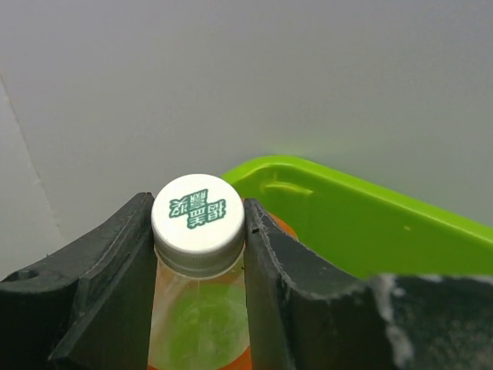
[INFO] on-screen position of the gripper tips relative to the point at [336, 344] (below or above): above
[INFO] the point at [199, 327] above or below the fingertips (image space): below
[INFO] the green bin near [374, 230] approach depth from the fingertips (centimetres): 8
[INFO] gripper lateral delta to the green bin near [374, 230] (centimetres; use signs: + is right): 14
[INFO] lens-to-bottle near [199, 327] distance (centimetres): 14
